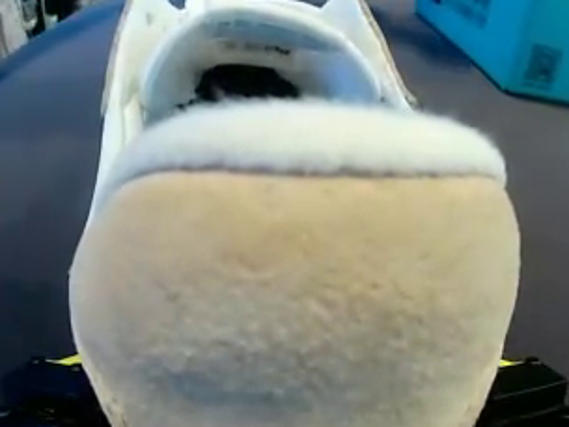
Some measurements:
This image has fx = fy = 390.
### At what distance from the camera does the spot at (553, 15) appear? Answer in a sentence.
The estimated depth of the spot at (553, 15) from the camera is 286 mm.

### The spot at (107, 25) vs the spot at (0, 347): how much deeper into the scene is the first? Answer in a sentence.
The extra depth of the spot at (107, 25) over the spot at (0, 347) is 383 mm.

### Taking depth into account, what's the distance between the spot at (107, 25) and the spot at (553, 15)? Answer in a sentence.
The distance separating the spot at (107, 25) and the spot at (553, 15) is roughly 598 mm.

